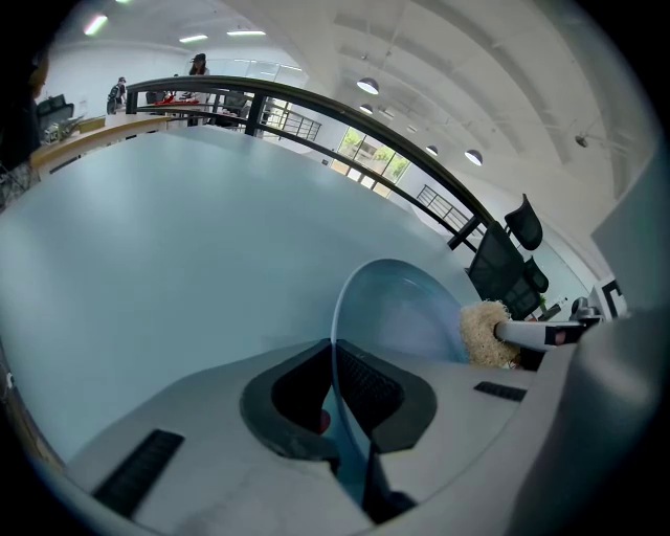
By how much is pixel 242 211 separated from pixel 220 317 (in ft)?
0.466

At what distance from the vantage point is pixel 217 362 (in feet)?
0.252

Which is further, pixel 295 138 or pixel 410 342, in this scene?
pixel 295 138

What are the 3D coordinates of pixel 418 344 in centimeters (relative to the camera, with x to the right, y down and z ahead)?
(10.0, 9.9, 15.9)

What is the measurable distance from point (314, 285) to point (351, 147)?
22.094ft

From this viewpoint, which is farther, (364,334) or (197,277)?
(364,334)

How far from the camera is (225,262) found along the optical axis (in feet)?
0.423

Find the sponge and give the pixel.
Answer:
[484,332]

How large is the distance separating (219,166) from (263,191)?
0.121 m

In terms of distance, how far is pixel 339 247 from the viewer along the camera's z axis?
0.224 m

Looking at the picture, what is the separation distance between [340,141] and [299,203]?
662.8 centimetres

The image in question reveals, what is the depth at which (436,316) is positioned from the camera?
20.5 cm

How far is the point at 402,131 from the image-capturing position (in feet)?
14.550

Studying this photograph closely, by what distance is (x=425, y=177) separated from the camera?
5.221m

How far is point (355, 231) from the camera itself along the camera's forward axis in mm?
280

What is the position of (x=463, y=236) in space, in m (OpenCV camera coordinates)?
(0.784, -0.153, 0.781)

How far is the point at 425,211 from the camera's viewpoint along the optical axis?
0.809 meters

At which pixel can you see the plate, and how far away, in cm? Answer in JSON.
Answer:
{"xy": [403, 309], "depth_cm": 18.7}

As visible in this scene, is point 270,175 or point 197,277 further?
point 270,175
